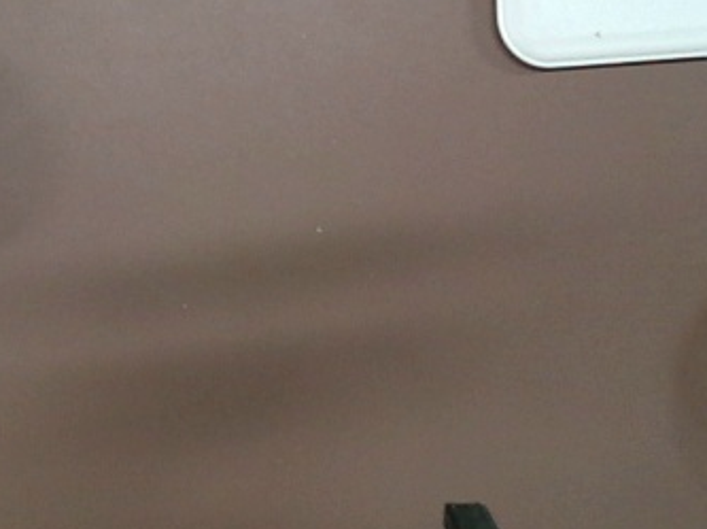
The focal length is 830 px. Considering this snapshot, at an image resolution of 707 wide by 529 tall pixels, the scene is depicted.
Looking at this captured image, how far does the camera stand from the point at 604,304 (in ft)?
1.898

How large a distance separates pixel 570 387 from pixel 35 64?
16.34 inches

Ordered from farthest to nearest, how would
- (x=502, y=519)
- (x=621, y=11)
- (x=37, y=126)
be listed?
(x=502, y=519)
(x=621, y=11)
(x=37, y=126)

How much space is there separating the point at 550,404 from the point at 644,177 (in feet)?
0.542

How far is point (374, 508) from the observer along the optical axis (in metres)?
0.585

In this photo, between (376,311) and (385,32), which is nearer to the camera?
(385,32)

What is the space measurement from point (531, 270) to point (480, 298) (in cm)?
3.8

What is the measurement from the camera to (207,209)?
527 millimetres

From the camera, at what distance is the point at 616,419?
597 mm

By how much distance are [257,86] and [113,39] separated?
0.096 metres

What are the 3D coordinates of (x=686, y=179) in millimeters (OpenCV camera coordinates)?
(219, -57, 569)

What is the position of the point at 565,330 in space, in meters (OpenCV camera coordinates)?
(0.141, 0.044, 0.578)

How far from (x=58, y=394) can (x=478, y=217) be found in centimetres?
30.3

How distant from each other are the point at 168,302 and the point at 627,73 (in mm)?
334

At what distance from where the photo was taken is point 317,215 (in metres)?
0.538

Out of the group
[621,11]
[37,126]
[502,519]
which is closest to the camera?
[37,126]

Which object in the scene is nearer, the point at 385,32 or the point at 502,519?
the point at 385,32

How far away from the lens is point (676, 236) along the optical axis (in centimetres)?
57.6

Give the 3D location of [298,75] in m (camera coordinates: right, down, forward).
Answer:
(-0.036, -0.121, 0.519)

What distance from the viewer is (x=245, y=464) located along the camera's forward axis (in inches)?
22.27

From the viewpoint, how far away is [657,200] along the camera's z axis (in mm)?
569

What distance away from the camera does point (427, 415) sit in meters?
0.577
